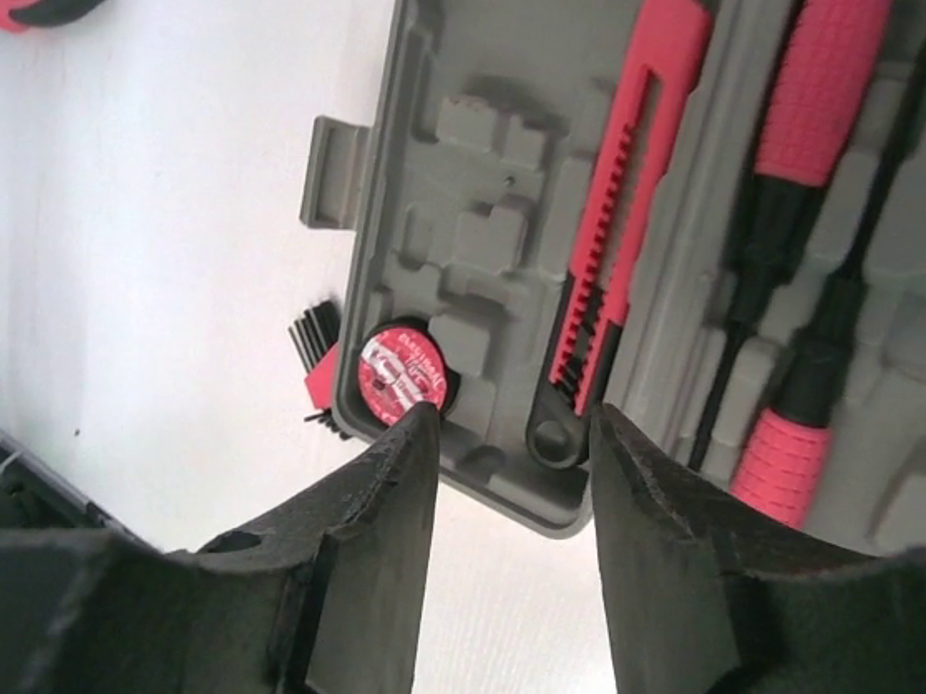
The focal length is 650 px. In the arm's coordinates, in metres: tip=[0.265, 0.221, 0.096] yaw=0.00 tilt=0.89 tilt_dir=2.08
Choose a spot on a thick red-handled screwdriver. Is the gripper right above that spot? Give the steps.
Thick red-handled screwdriver: at (835, 42)
Where the gripper would land: (621, 367)
Gap right in the image: about 0.057 m
Gap up in the image: about 0.090 m
Image right, in the arm's axes = (cos(yaw), sin(yaw)) = (cos(0.00), sin(0.00)) = (1.000, 0.000)
Image up, in the arm's axes = (-sin(yaw), cos(yaw)) = (0.000, 1.000)
Move = gap right * image right + gap up * image up = 0.057 * (1.000, 0.000) + 0.090 * (0.000, 1.000) = (0.057, 0.090) m
Goal = tip + move = (0.265, 0.221) + (0.057, 0.090) = (0.322, 0.311) m
Distance to move = sqrt(0.057^2 + 0.090^2) = 0.107 m
Lined up (within 0.02 m)? 0.107 >= 0.02, so no
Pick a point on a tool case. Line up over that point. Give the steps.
Tool case: at (462, 191)
Where the gripper would land: (621, 367)
Gap right in the image: about -0.067 m
Gap up in the image: about 0.058 m
Image right, in the arm's axes = (cos(yaw), sin(yaw)) = (cos(0.00), sin(0.00)) = (1.000, 0.000)
Image up, in the arm's axes = (-sin(yaw), cos(yaw)) = (0.000, 1.000)
Move = gap right * image right + gap up * image up = -0.067 * (1.000, 0.000) + 0.058 * (0.000, 1.000) = (-0.067, 0.058) m
Goal = tip + move = (0.265, 0.221) + (-0.067, 0.058) = (0.198, 0.279) m
Distance to move = sqrt((-0.067)^2 + 0.058^2) = 0.089 m
Lined up before the move (within 0.02 m)? 0.089 >= 0.02, so no
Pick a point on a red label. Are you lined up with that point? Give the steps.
Red label: at (400, 367)
Where the gripper would land: (621, 367)
Gap right in the image: about -0.091 m
Gap up in the image: about -0.009 m
Image right, in the arm's axes = (cos(yaw), sin(yaw)) = (cos(0.00), sin(0.00)) = (1.000, 0.000)
Image up, in the arm's axes = (-sin(yaw), cos(yaw)) = (0.000, 1.000)
Move = gap right * image right + gap up * image up = -0.091 * (1.000, 0.000) + (-0.009) * (0.000, 1.000) = (-0.091, -0.009) m
Goal = tip + move = (0.265, 0.221) + (-0.091, -0.009) = (0.174, 0.212) m
Distance to move = sqrt((-0.091)^2 + (-0.009)^2) = 0.091 m
Lined up (within 0.02 m)? 0.091 >= 0.02, so no
